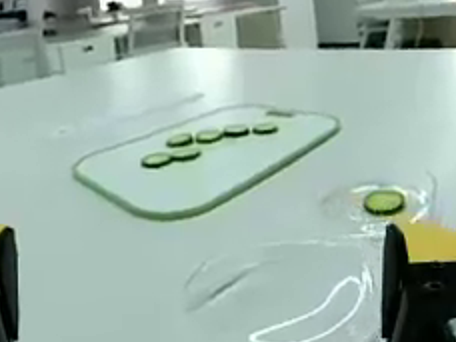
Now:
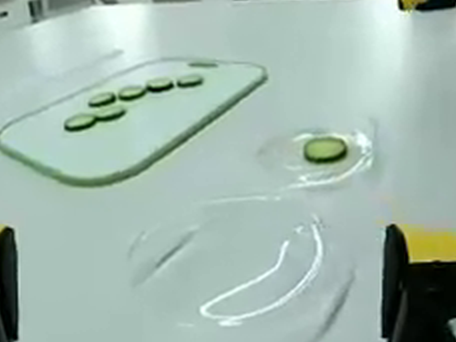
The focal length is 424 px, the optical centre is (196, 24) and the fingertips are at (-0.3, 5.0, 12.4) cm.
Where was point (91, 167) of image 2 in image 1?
[162, 202]
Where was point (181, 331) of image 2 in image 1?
out of view
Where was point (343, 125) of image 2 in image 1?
[405, 179]
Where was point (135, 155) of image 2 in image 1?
[205, 194]
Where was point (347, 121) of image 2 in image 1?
[410, 175]
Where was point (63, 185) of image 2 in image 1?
[133, 216]
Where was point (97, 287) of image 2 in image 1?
[152, 309]
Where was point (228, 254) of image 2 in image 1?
[281, 292]
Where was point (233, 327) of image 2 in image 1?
out of view
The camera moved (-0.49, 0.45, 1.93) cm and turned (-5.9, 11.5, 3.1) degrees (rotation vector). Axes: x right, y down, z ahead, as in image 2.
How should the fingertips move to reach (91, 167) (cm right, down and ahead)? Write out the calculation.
Same point in image 1: (162, 202)
Lens distortion: too large to triangulate
Depth ≈ 32.1 cm
Right of the camera ≈ -8.5 cm
Down from the camera ≈ 11.5 cm
From the fingertips = (right, down, depth) − fingertips = (-8.5, 11.5, 32.1) − (-0.3, 5.0, 12.4) = (-8.2, 6.5, 19.7) cm
Would the fingertips close on that exact spot? no
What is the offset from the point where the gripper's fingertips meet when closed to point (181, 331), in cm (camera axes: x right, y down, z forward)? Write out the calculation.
Same point in image 1: out of view, so can't triangulate
Depth ≈ 15.9 cm
Right of the camera ≈ -0.7 cm
Down from the camera ≈ 14.2 cm
From the fingertips = (right, down, depth) − fingertips = (-0.7, 14.2, 15.9) − (-0.3, 5.0, 12.4) = (-0.4, 9.2, 3.5) cm
Would the fingertips close on that exact spot? no
